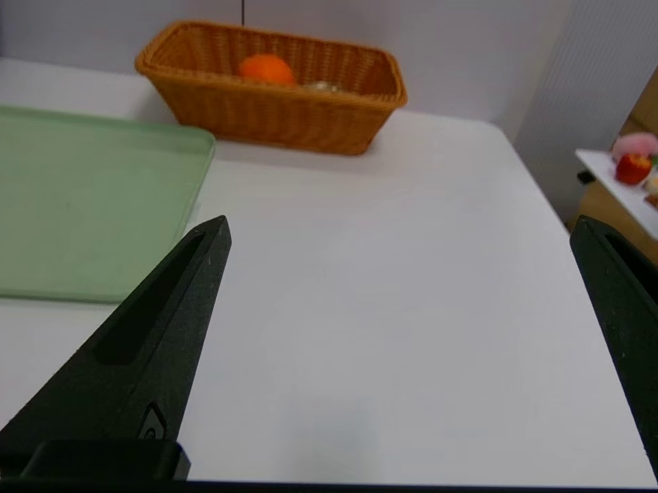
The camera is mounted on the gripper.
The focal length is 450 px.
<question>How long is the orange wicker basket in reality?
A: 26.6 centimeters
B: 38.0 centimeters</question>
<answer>A</answer>
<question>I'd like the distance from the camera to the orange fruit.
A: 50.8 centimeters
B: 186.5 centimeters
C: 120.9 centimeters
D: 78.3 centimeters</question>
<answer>A</answer>
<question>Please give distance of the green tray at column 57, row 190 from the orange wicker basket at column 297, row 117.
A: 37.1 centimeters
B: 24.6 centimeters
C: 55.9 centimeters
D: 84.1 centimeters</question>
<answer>B</answer>
